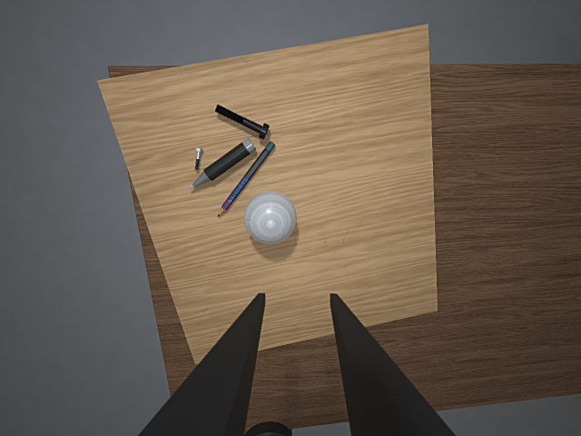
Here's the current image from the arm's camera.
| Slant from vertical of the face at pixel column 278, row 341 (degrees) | 89° |
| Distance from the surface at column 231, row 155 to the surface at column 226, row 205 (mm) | 66 mm |
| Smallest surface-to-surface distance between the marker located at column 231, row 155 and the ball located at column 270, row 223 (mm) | 48 mm |
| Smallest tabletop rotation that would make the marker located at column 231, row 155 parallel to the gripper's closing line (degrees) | 34° |
